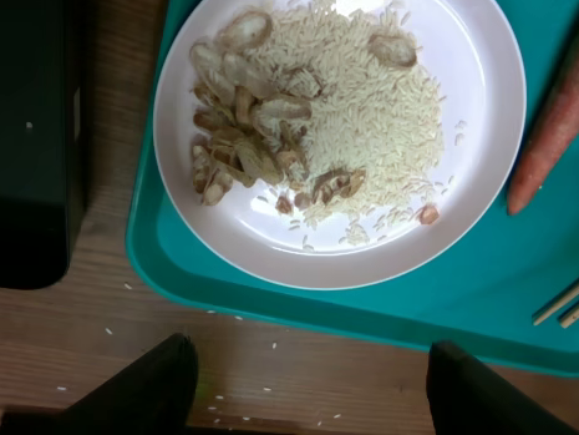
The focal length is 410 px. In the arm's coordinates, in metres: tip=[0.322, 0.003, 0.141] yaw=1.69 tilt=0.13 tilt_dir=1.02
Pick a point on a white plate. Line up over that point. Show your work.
White plate: pixel (457, 24)
Where the gripper would land: (287, 152)
Gap right in the picture ≈ 0.083 m
Gap up in the picture ≈ 0.057 m
Picture right, in the arm's axes = (cos(yaw), sin(yaw)) = (cos(1.69), sin(1.69)) = (-0.119, 0.993)
Picture up, in the arm's axes = (-sin(yaw), cos(yaw)) = (-0.993, -0.119)
Move = gap right × picture right + gap up × picture up = 0.083 × (-0.119, 0.993) + 0.057 × (-0.993, -0.119) = (-0.066, 0.076) m
New position = tip + move = (0.322, 0.003) + (-0.066, 0.076) = (0.256, 0.079) m
Distance to move = √((-0.066)² + 0.076²) = 0.101 m
Lined up already (within 0.02 m)? 0.101 ≥ 0.02, so no
